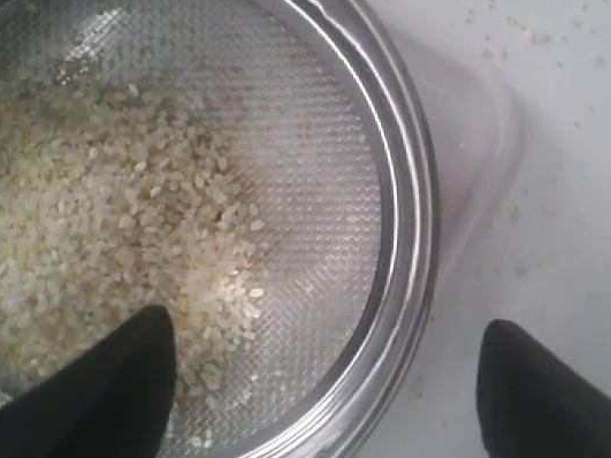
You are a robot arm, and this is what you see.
Which direction and how far sideways to align the fingertips with the tray at 479,152, in metres? Round it.
right 0.06

Depth to the tray at 479,152, please. [metres] Round it. Number only.
0.22

